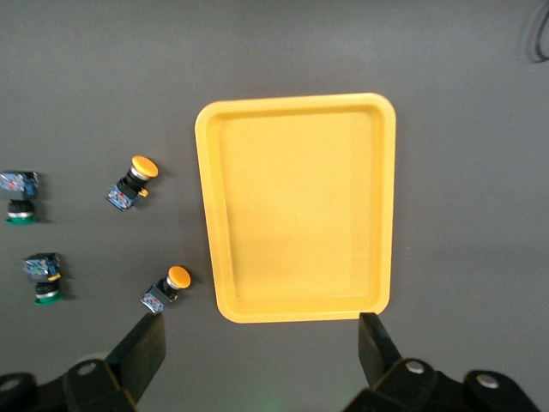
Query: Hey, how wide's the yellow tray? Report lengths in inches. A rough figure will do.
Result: approx. 11 in
